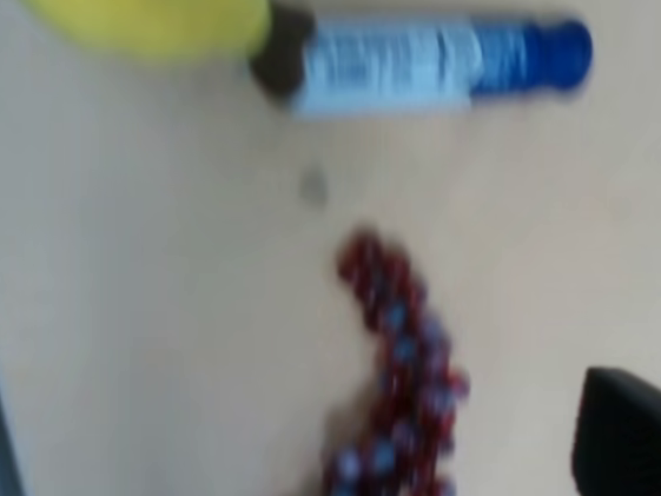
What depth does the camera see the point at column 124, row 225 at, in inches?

15.2 inches

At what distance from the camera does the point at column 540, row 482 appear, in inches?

17.2 inches

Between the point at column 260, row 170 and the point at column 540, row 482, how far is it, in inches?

9.9 inches

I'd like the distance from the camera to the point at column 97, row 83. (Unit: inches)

15.2 inches

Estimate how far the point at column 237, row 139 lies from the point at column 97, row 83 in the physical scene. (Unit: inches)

3.1 inches

